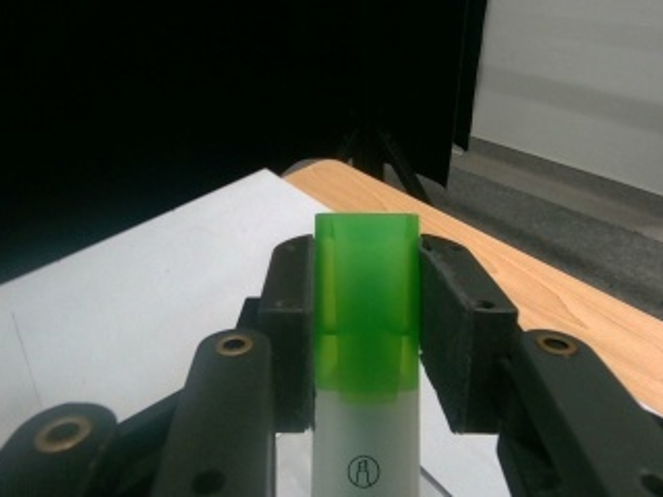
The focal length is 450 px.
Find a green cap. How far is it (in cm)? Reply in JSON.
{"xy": [365, 243], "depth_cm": 8.5}
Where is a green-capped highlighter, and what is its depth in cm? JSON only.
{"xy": [365, 458], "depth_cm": 8.0}
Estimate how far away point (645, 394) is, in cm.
30.0
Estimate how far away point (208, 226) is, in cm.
46.3
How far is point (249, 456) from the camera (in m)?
0.047
